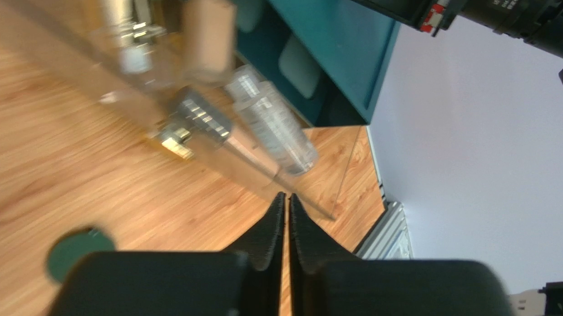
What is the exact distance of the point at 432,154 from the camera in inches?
24.36

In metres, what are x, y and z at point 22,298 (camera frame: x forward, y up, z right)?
(0.242, -0.115, -0.211)

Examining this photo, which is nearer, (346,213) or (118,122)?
(118,122)

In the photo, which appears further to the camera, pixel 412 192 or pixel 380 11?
pixel 412 192

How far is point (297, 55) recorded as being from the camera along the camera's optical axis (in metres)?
0.341

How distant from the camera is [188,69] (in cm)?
24.0

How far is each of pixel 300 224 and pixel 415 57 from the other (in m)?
0.551

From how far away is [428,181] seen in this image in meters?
0.656

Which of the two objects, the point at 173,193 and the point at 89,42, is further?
the point at 173,193

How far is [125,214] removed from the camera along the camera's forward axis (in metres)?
0.295

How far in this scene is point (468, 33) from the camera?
0.479 meters

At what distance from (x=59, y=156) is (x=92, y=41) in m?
0.110

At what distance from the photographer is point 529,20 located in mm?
208

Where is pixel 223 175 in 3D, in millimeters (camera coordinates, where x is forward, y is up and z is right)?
(376, -22, -73)

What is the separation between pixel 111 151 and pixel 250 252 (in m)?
0.262

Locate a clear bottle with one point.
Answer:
(273, 126)

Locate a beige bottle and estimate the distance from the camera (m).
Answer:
[208, 31], 0.233 m

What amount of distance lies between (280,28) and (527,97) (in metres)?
0.431

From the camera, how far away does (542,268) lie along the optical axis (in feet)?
1.924
